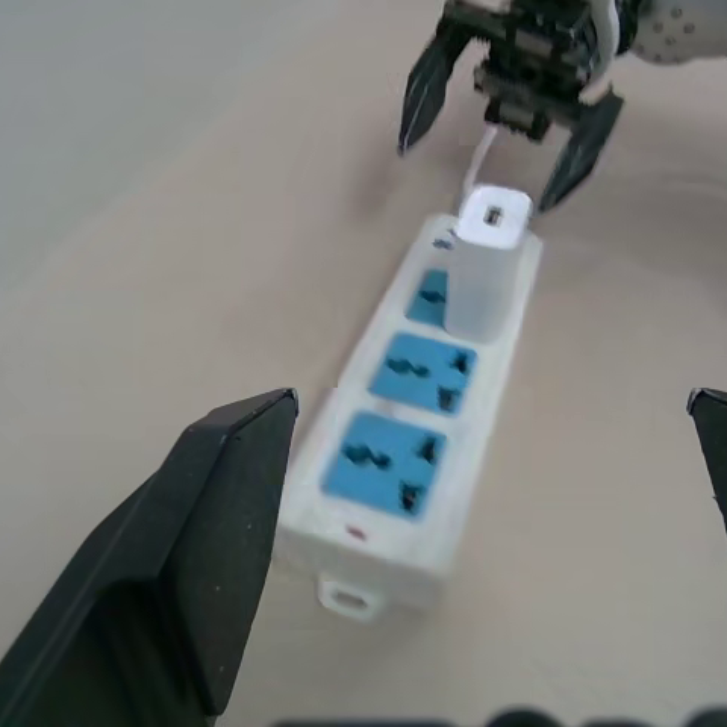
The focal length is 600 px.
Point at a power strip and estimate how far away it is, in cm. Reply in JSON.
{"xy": [382, 477], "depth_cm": 18.8}
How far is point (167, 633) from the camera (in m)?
0.062
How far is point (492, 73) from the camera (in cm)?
30.6
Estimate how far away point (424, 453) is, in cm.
19.9
